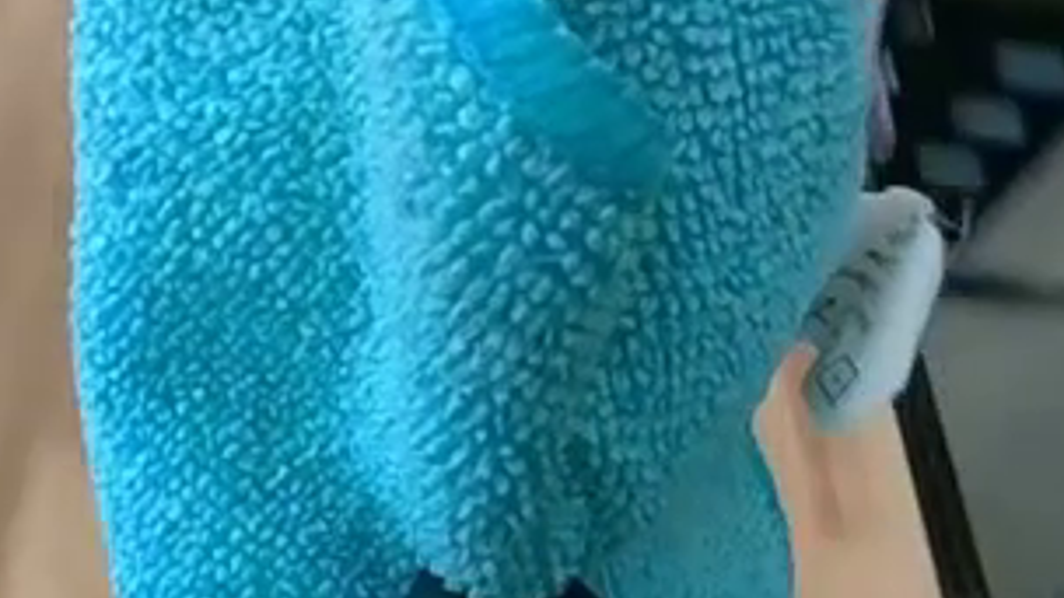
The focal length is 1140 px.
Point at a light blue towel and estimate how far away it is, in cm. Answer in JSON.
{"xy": [470, 50], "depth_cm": 8.9}
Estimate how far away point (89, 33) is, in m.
0.11
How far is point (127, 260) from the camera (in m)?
0.11
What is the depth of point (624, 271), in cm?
9.3
